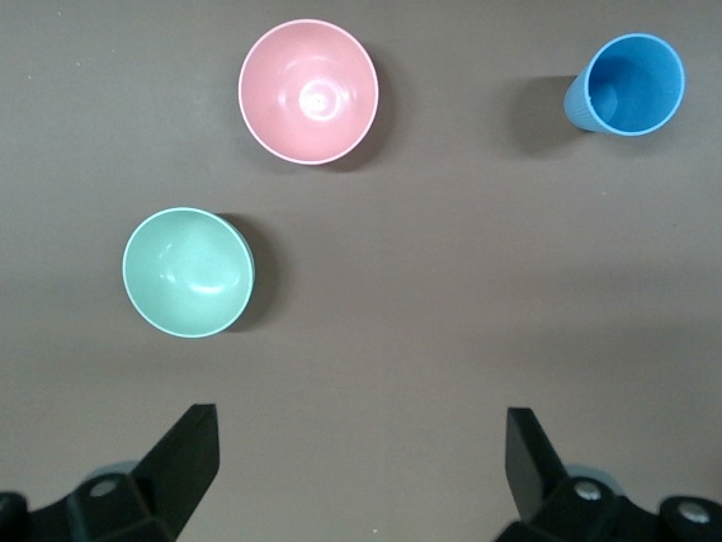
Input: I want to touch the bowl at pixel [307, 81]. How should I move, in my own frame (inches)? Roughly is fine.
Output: The bowl at pixel [307, 81] is 3 inches left, 7 inches up and 14 inches forward.
